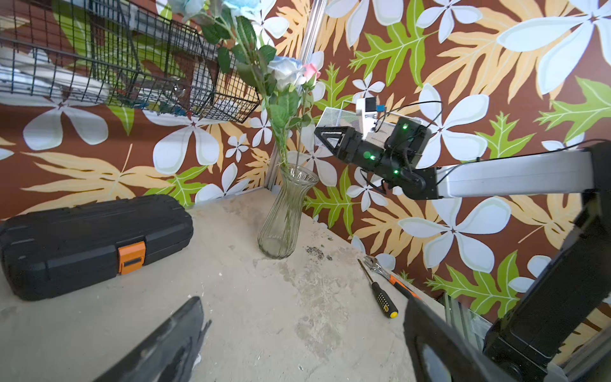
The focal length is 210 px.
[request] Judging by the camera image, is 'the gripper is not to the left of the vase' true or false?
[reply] true
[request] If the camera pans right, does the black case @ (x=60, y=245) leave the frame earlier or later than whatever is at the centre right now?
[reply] earlier
